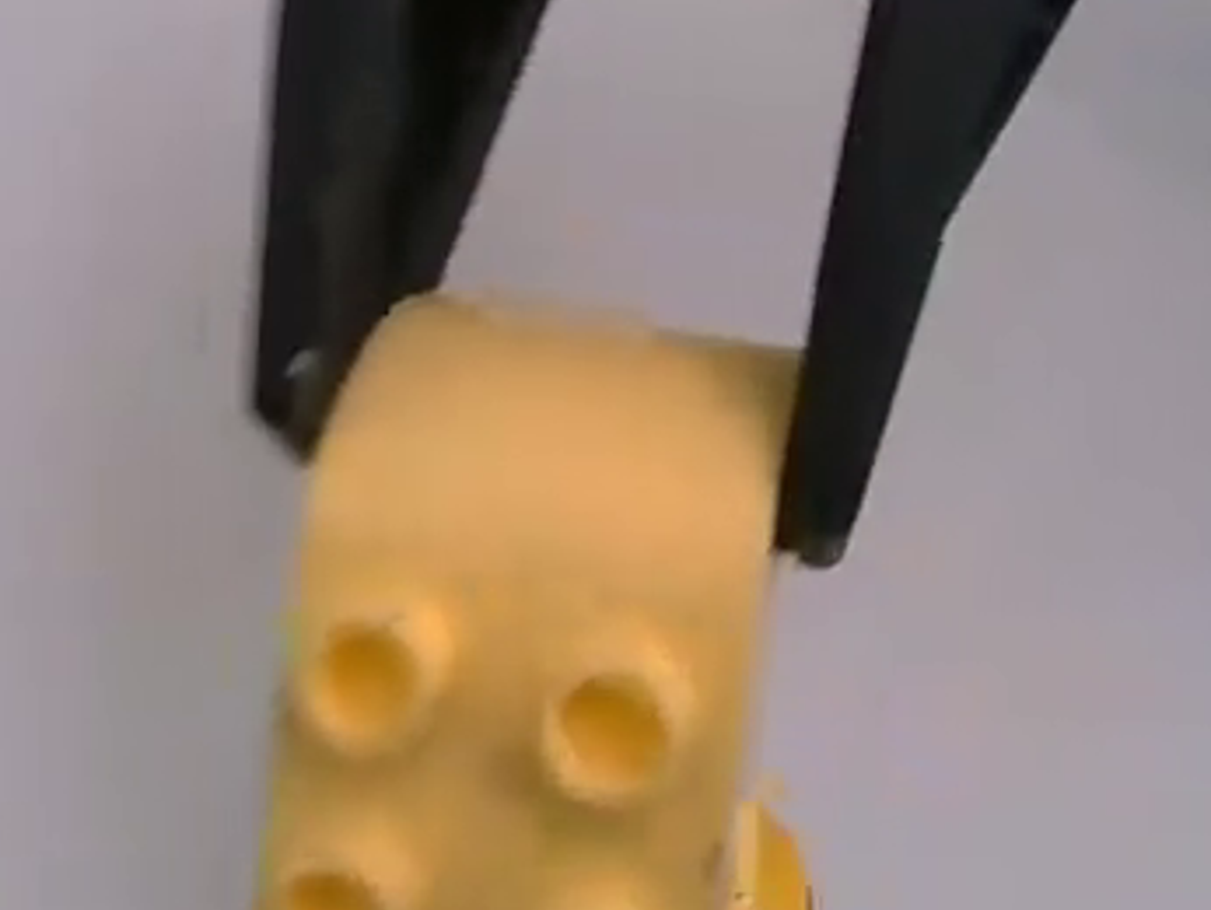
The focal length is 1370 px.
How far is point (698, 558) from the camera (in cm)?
8.5
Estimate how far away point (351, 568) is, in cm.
8.7
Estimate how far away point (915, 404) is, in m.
0.320
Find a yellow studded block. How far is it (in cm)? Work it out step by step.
Pixel: (537, 540)
Endpoints: (289, 651), (750, 717)
Size in pixels = √((750 - 289)² + (717 - 651)²) = 466 px
Actual size ≈ 2.9 cm
Depth = focal length · actual size / size in pixels = 1370 · 2.9 / 466 = 8.5 cm
